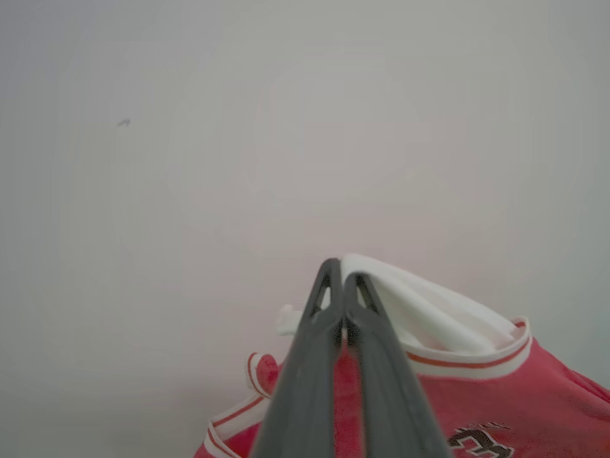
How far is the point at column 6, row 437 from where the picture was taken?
Approximately 37.1 centimeters.
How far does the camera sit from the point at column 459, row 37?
I'd estimate 31.3 centimeters.
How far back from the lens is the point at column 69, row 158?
Around 30.5 centimeters.
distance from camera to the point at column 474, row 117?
Maybe 34.0 centimeters.
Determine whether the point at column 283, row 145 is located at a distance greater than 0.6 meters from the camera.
no
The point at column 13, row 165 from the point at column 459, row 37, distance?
Around 45.5 centimeters, point to point.
